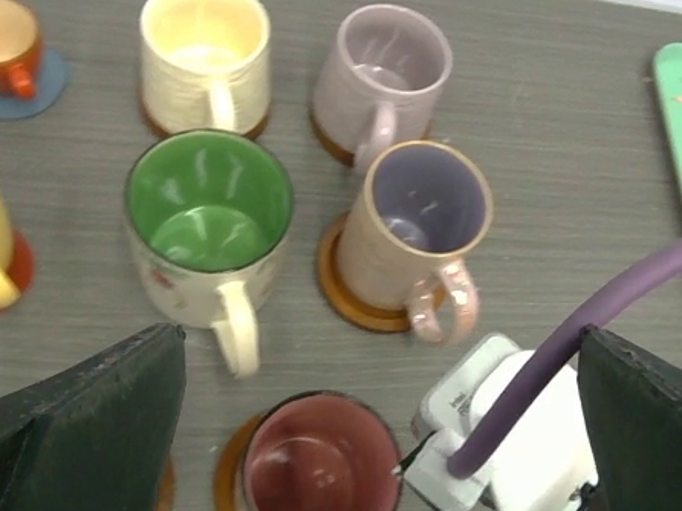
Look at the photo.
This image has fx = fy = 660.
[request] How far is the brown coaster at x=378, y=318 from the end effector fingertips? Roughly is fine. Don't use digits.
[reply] fourteen inches
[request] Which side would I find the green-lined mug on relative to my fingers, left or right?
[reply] left
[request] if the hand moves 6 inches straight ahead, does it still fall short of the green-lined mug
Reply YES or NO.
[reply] YES
